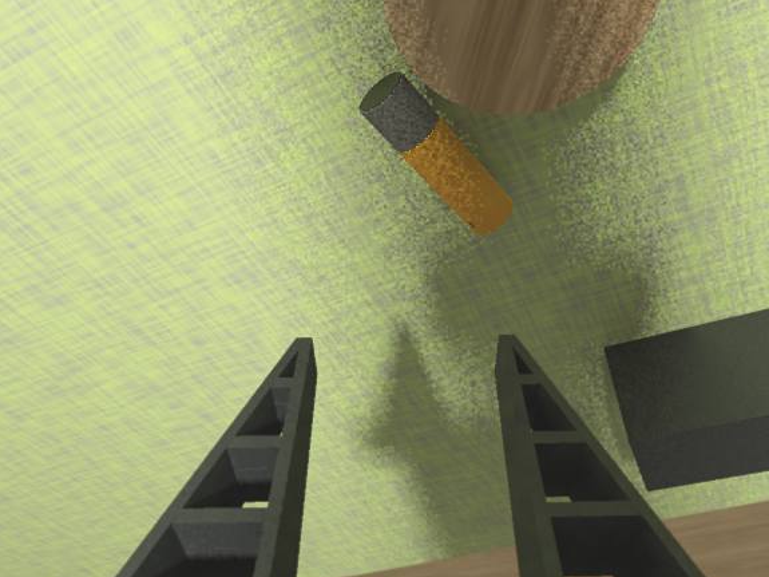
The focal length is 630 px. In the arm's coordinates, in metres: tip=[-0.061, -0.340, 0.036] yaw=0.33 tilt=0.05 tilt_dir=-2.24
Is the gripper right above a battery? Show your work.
Battery: pixel (436, 153)
Spot straight below the gripper: (413, 168)
Error right in the image: about 0.006 m
Error up in the image: about 0.008 m
Image right, in the arm's axes = (cos(yaw), sin(yaw)) = (cos(0.33), sin(0.33)) = (0.946, 0.324)
Image up, in the arm's axes = (-sin(yaw), cos(yaw)) = (-0.324, 0.946)
Move = error right * image right + error up * image up = 0.006 * (0.946, 0.324) + 0.008 * (-0.324, 0.946) = (0.003, 0.010) m
Target = tip + move = (-0.061, -0.340) + (0.003, 0.010) = (-0.058, -0.330) m
Length of the move = sqrt(0.003^2 + 0.010^2) = 0.010 m
Lined up (within 0.02 m)? 0.010 < 0.02, so yes
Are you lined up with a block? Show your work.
Block: pixel (758, 391)
Spot straight below the gripper: (413, 168)
Error right in the image: about 0.107 m
Error up in the image: about -0.068 m
Image right, in the arm's axes = (cos(yaw), sin(yaw)) = (cos(0.33), sin(0.33)) = (0.946, 0.324)
Image up, in the arm's axes = (-sin(yaw), cos(yaw)) = (-0.324, 0.946)
Move = error right * image right + error up * image up = 0.107 * (0.946, 0.324) + (-0.068) * (-0.324, 0.946) = (0.123, -0.030) m
Target = tip + move = (-0.061, -0.340) + (0.123, -0.030) = (0.062, -0.370) m
Length of the move = sqrt(0.123^2 + (-0.030)^2) = 0.127 m
Lined up (within 0.02 m)? 0.127 >= 0.02, so no
